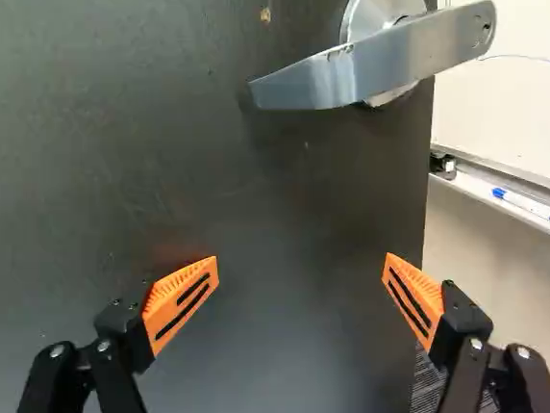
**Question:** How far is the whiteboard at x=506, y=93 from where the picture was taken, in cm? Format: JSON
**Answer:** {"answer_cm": 42.3}

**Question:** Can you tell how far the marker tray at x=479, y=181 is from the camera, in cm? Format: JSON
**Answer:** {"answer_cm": 53.1}

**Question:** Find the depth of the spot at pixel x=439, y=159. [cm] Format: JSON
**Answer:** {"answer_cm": 62.2}

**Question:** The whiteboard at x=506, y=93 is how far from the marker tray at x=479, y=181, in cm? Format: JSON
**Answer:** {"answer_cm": 20.4}

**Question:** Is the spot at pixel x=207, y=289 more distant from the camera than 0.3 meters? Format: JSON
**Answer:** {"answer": false}

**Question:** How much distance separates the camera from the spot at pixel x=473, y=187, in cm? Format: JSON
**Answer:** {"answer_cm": 52.4}

